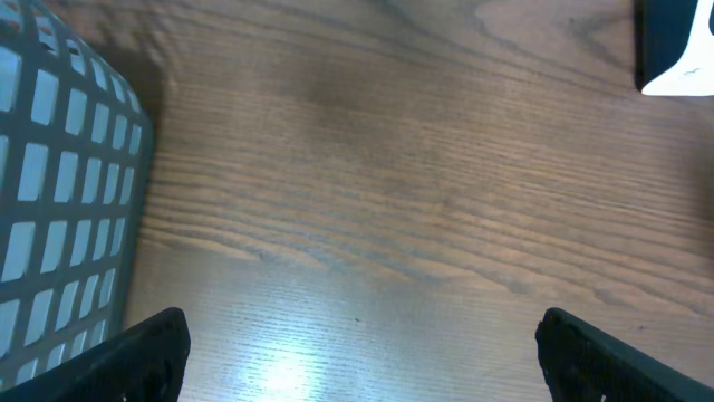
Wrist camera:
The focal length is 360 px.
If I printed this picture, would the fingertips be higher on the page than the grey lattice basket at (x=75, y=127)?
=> No.
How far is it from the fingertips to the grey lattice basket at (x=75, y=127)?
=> 19 cm from the fingertips.
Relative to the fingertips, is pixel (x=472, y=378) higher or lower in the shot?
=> In the shot, pixel (x=472, y=378) appears lower than the fingertips.
